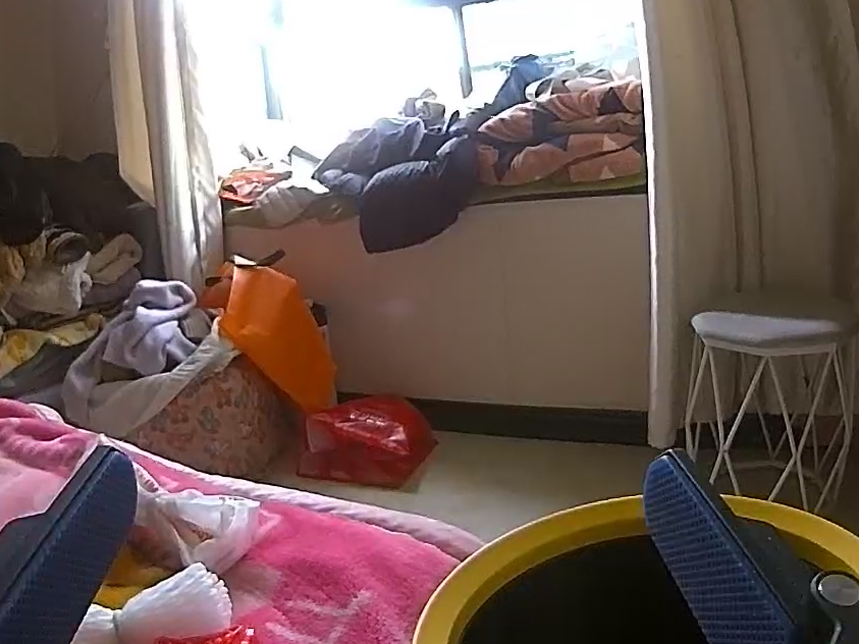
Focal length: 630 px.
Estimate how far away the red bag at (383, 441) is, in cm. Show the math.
Real span ≈ 35.0 cm
Endpoints: (304, 430), (433, 448)
Span in the image = sqrt((433 - 304)^2 + (448 - 430)^2) = 130 px
Depth = focal length * real span / span in the image = 630 * 35.0 / 130 = 169.6 cm
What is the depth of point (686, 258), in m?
1.170
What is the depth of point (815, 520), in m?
0.304
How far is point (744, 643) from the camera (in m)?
0.070
